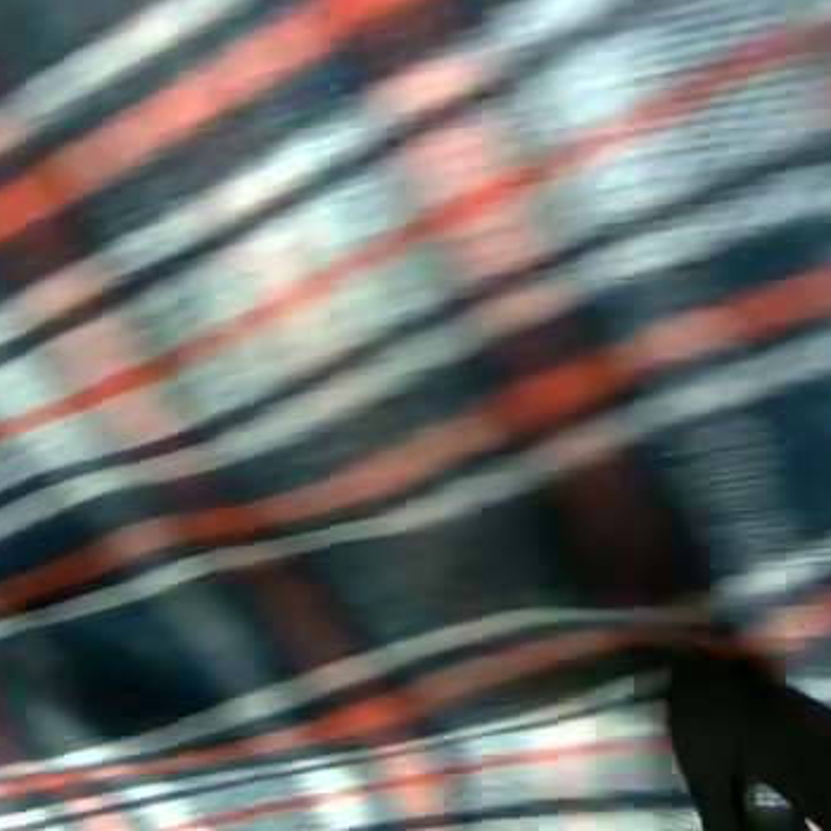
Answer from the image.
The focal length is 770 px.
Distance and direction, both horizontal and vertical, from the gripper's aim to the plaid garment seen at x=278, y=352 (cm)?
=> 0.4 cm to the left / 4.3 cm up
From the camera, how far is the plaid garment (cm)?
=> 7.9 cm
